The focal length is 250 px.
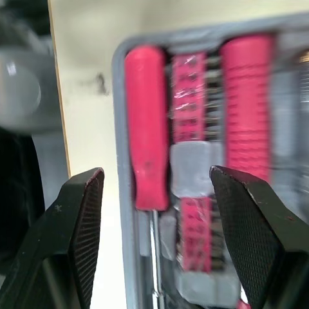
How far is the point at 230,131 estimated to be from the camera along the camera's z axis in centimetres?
13.8

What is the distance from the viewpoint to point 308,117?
134 millimetres

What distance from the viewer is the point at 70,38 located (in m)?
0.17

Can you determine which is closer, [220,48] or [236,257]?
[236,257]

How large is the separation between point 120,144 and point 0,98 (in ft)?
0.59

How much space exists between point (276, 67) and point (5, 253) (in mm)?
318

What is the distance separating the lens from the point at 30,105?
0.26 metres

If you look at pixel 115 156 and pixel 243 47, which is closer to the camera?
pixel 243 47

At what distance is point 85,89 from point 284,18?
121mm

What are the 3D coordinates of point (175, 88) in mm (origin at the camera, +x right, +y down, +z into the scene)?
(12, -37, 143)

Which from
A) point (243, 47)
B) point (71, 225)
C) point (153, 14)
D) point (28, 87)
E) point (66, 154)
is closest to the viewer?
point (71, 225)

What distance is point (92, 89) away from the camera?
0.17 meters

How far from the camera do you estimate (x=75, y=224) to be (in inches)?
2.44

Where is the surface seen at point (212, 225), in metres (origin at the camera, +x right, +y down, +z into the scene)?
(0.034, 0.041, 0.151)

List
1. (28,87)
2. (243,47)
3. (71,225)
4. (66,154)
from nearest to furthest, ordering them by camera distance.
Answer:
(71,225) < (243,47) < (66,154) < (28,87)

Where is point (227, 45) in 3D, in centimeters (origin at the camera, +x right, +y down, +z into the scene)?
(3.7, -5.6, 13.2)

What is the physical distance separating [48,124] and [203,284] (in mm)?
225

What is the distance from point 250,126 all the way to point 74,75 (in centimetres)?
11.8

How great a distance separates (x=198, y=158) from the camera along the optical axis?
14.3cm

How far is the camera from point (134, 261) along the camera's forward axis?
162 mm

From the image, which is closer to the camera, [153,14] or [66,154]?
[153,14]

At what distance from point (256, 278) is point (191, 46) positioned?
113mm

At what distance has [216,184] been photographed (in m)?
0.11
